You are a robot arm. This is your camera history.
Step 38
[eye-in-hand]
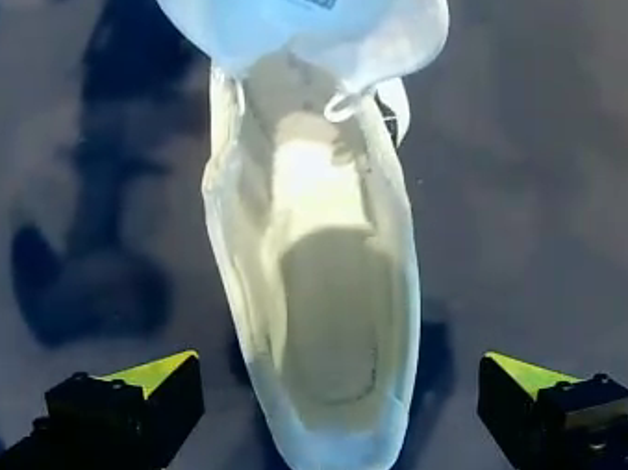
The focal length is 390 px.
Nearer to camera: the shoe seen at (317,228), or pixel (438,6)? Pixel (438,6) is the nearer one.
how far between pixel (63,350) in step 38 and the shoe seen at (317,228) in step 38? They're about 216 millimeters apart.
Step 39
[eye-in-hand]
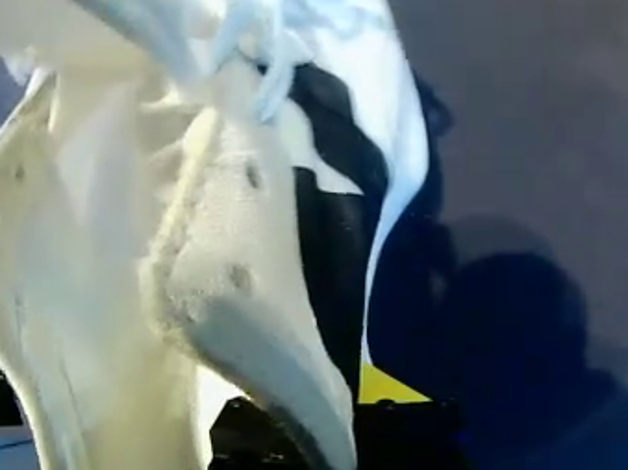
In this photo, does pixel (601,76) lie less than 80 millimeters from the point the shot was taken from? nope
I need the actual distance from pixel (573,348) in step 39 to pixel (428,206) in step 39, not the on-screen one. About 101 millimeters apart.
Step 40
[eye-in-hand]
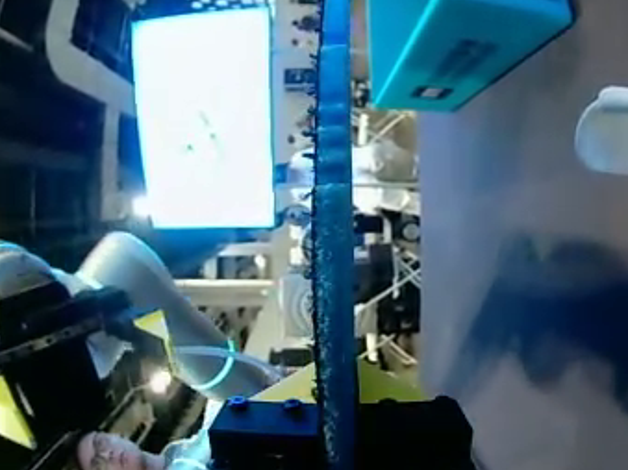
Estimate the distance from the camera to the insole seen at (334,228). Estimated at 57 millimeters.
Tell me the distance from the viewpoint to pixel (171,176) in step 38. Pixel (171,176) in step 38 sits about 240 millimeters away.
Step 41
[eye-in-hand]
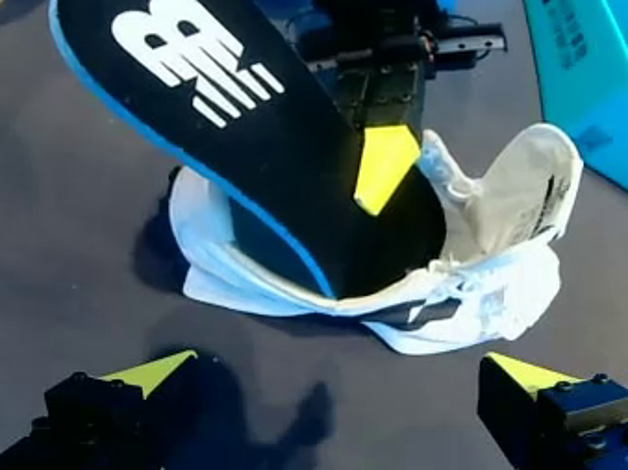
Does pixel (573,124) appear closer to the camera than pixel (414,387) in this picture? nope
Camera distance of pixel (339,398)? Roughly 253 millimeters from the viewpoint.
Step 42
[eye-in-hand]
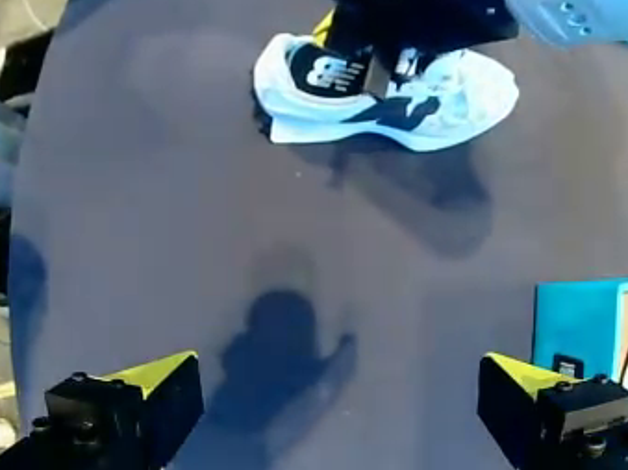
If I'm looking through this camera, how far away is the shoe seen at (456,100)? About 356 millimeters.
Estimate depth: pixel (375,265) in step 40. Somewhere near 2773 millimeters.
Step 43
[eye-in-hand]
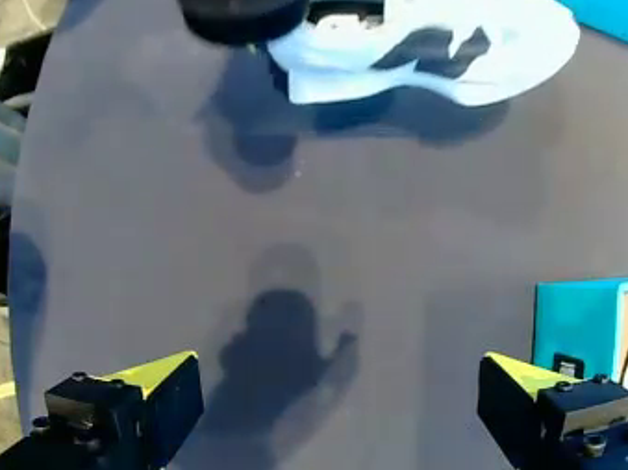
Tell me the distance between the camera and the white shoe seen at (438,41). Maybe 262 millimeters.
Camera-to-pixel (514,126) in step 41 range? 373 millimeters, roughly.
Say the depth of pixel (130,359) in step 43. Pixel (130,359) in step 43 sits about 379 millimeters away.
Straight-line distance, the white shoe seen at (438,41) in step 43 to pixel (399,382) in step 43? Roughly 334 millimeters in a straight line.
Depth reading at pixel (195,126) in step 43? The camera is 403 millimeters from pixel (195,126) in step 43.
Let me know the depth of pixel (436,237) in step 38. 228 millimeters, roughly.
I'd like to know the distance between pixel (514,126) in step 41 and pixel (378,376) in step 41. I'd say 299 millimeters.
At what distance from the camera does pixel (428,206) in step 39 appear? It's roughly 184 millimeters from the lens.
